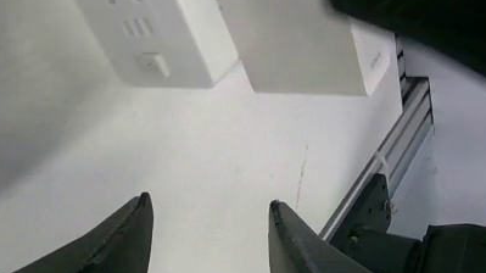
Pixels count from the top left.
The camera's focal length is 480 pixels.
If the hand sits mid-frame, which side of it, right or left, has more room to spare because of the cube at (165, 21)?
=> right
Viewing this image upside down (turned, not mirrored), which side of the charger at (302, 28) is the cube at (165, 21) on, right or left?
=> right
